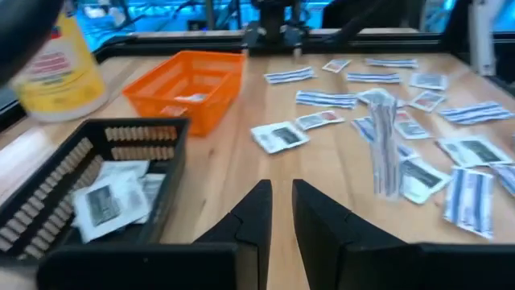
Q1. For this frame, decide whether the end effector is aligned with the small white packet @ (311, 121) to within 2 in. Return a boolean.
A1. false

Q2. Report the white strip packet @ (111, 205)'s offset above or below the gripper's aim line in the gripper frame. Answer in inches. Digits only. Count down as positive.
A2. 2.9

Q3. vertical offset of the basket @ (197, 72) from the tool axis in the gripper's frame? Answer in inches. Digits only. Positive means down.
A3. -1.0

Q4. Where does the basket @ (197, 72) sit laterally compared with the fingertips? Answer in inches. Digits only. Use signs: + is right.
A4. -4.5

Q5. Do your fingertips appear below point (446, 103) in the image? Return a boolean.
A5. true

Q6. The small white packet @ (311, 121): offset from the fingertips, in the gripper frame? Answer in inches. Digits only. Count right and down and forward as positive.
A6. (2.3, 1.2, 9.5)

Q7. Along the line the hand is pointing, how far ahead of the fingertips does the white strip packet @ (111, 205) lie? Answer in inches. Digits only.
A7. 4.2

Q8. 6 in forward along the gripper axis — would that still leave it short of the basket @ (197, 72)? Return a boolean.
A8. true

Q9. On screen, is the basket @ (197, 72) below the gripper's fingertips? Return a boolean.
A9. false

